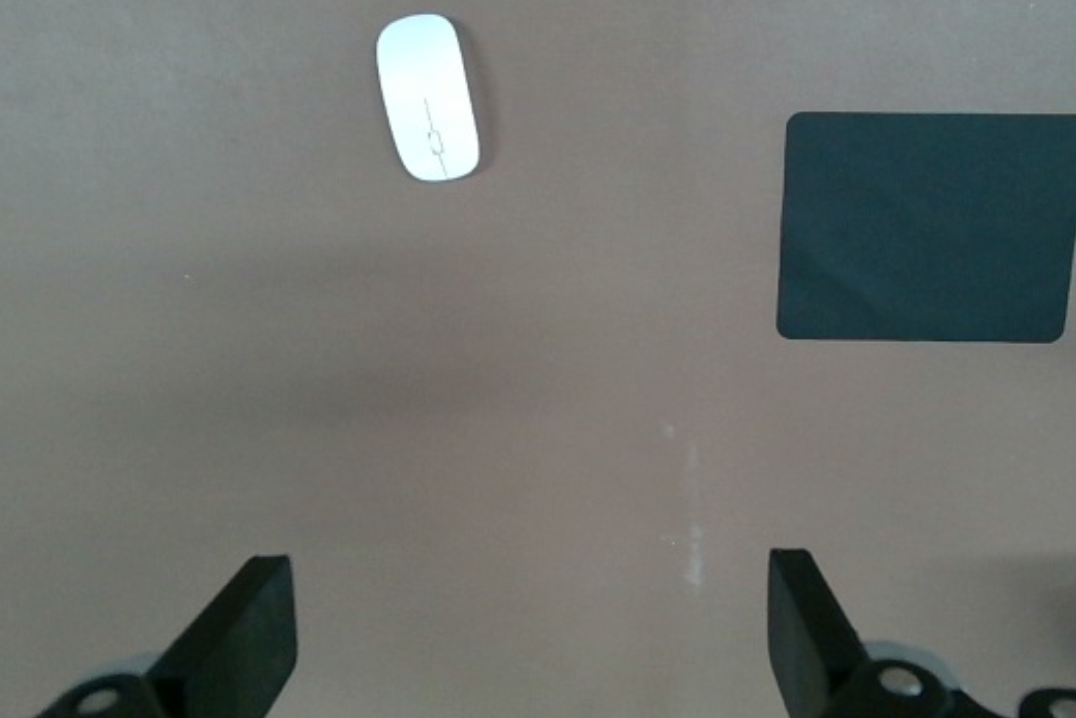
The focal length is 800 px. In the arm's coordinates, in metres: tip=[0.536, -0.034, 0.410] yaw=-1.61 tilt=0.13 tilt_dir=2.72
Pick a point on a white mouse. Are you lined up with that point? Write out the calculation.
White mouse: pixel (421, 63)
Spot straight below the gripper: (600, 227)
Error right in the image: about -0.122 m
Error up in the image: about 0.116 m
Image right, in the arm's axes = (cos(yaw), sin(yaw)) = (cos(-1.61), sin(-1.61)) = (-0.039, -0.999)
Image up, in the arm's axes = (-sin(yaw), cos(yaw)) = (0.999, -0.039)
Move = error right * image right + error up * image up = -0.122 * (-0.039, -0.999) + 0.116 * (0.999, -0.039) = (0.121, 0.117) m
Target = tip + move = (0.536, -0.034) + (0.121, 0.117) = (0.657, 0.083) m
Length of the move = sqrt(0.121^2 + 0.117^2) = 0.168 m
Lined up (within 0.02 m)? 0.168 >= 0.02, so no
